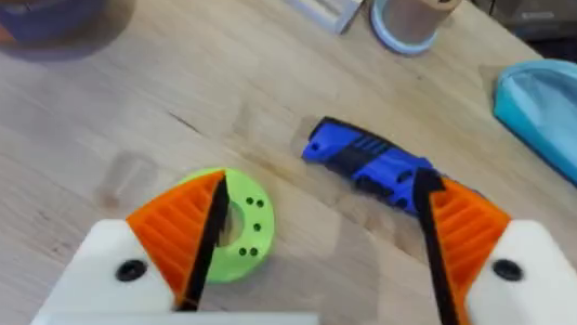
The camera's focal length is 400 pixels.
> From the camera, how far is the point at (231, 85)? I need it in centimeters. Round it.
approximately 36 centimeters
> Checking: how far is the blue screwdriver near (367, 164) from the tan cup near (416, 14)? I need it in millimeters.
approximately 155 millimeters
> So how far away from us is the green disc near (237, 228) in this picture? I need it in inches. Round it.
approximately 13 inches
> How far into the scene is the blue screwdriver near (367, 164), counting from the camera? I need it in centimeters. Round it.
approximately 34 centimeters
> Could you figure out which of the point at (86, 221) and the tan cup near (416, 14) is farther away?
the tan cup near (416, 14)
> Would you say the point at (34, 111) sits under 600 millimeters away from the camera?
yes
